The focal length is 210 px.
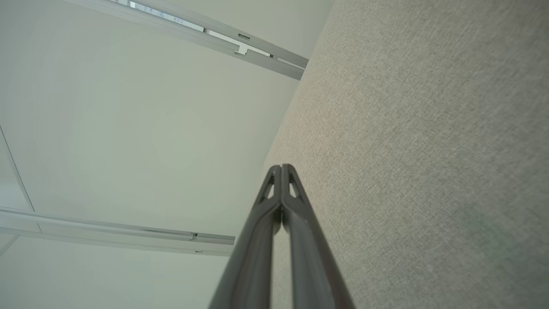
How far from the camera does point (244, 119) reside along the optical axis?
812 millimetres

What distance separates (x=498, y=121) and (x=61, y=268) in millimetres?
1335

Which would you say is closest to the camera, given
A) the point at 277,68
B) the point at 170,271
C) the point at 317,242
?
the point at 317,242

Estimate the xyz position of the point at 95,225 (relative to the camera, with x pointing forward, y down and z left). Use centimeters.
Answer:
(92.2, 32.4, 80.8)

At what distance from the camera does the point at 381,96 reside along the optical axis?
0.189 meters

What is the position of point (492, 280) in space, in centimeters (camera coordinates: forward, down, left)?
(10.3, 6.7, -11.5)

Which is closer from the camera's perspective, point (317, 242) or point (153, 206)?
point (317, 242)

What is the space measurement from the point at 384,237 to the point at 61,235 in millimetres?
1276

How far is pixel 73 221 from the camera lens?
2.946 feet

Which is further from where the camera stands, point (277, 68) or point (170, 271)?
point (170, 271)

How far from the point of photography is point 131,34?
61.4 centimetres

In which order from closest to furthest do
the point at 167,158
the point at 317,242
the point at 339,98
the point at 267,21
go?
1. the point at 317,242
2. the point at 339,98
3. the point at 267,21
4. the point at 167,158

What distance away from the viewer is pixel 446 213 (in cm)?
12.7

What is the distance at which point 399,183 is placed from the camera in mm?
159

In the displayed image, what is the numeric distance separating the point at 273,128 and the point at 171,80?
1.310 feet

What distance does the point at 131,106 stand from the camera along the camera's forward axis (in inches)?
28.89

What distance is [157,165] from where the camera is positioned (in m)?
0.879

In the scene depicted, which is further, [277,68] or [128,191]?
[128,191]

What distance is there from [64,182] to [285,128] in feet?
3.155

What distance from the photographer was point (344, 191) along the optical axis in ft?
0.693

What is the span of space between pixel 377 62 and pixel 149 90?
0.741 metres

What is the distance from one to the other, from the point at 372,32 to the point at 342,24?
90mm

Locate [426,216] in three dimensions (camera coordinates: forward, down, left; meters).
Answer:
(0.137, 0.042, -0.101)
